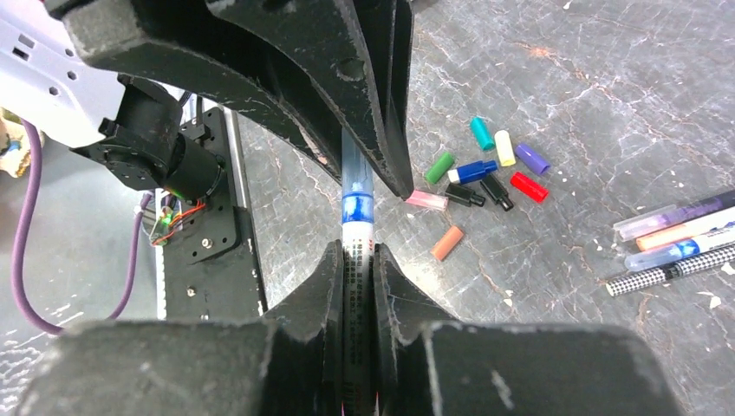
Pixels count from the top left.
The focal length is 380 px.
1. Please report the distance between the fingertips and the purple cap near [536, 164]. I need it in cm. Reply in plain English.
My estimate: 22.2 centimetres.
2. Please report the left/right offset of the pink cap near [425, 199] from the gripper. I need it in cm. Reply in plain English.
Around 5.4 centimetres right.
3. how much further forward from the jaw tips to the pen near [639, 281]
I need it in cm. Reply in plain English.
Roughly 4.3 centimetres ahead of the tips.
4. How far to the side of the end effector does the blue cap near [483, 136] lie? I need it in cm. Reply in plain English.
From here, 10.7 centimetres right.
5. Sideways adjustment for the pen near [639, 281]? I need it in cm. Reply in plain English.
It's 19.2 centimetres right.
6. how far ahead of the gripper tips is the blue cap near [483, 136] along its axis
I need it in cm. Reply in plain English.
Around 18.1 centimetres forward.
